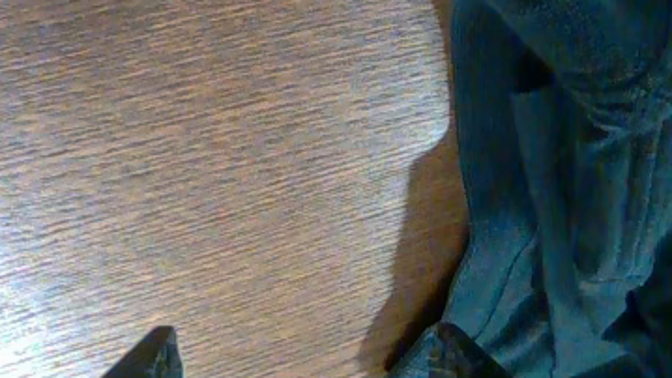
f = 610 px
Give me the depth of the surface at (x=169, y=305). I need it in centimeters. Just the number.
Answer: 15.5
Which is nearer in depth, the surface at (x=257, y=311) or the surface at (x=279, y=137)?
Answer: surface at (x=279, y=137)
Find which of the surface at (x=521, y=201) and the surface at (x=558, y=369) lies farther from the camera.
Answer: surface at (x=558, y=369)
